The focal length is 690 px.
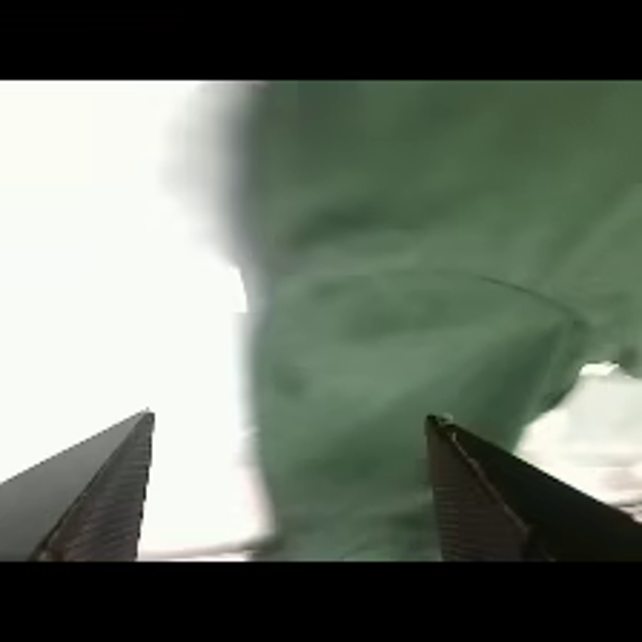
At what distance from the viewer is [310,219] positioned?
19.9cm

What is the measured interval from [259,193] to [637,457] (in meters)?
0.434

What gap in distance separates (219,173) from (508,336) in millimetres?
170

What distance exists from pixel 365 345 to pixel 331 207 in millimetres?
70

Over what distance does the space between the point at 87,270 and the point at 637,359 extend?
1.029ft

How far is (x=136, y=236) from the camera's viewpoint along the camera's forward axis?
0.584 feet

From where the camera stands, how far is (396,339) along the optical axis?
0.262m

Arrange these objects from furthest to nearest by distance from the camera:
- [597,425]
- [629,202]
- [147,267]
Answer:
[597,425], [629,202], [147,267]

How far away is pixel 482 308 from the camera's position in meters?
0.272

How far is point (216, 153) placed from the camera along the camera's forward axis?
171mm

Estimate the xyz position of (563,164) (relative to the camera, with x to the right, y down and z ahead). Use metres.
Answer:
(0.089, -0.057, 0.232)

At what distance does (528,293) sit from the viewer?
11.02 inches

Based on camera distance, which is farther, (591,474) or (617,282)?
(591,474)

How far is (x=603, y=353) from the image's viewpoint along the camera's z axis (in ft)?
1.157

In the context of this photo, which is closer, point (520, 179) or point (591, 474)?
point (520, 179)

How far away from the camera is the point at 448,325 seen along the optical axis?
0.270m

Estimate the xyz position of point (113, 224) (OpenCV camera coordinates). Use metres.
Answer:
(-0.047, -0.027, 0.173)

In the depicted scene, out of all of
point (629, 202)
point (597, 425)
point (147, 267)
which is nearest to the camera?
point (147, 267)

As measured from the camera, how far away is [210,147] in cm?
16.9

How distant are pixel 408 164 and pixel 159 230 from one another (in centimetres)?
7.5

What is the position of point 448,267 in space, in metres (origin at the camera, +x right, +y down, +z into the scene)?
(0.053, -0.023, 0.244)
